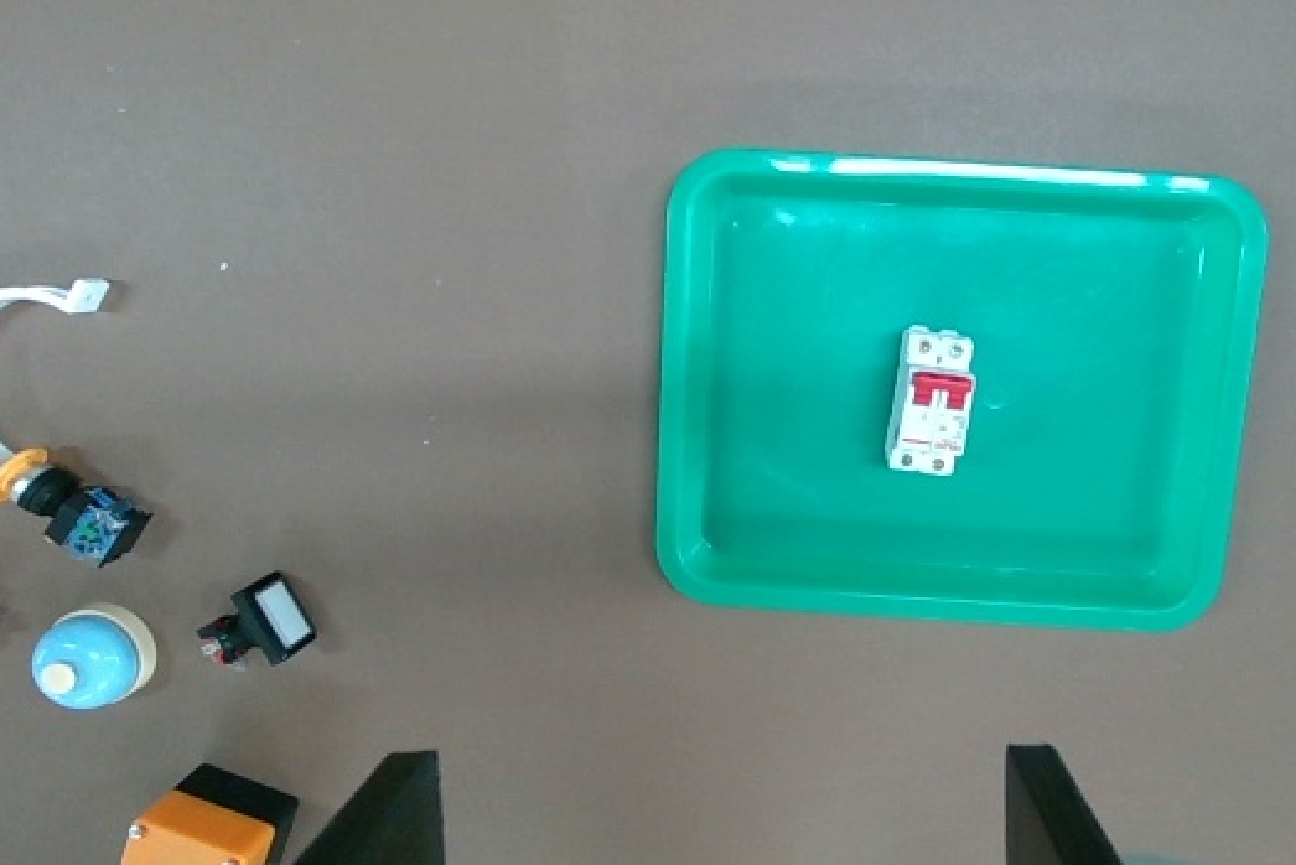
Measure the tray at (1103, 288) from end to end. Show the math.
Actual size: about 32.9 cm
Edges: (663, 373), (1244, 407)
Size in pixels = sqrt((1244 - 663)^2 + (407 - 373)^2) = 582 px
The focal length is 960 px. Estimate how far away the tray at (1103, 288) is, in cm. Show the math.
Distance = focal length * actual size / size in pixels = 960 * 32.9 / 582 = 54.3 cm
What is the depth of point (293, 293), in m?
0.57
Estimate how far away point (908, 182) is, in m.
0.53
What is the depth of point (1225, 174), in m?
0.54
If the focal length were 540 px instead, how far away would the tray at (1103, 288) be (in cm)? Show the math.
Distance = focal length * actual size / size in pixels = 540 * 32.9 / 582 = 30.5 cm
